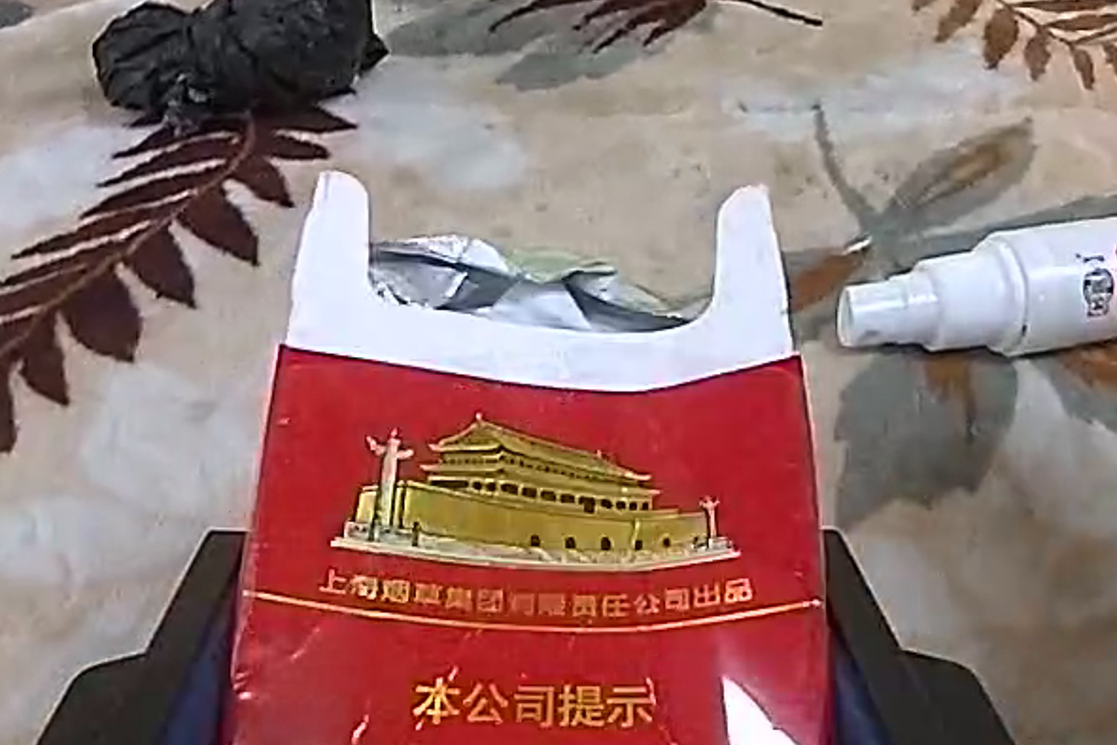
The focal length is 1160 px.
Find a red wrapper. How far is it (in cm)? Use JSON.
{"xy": [526, 683], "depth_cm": 9.7}
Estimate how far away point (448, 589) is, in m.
0.102
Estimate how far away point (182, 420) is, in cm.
23.3
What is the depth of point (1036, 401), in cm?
25.2
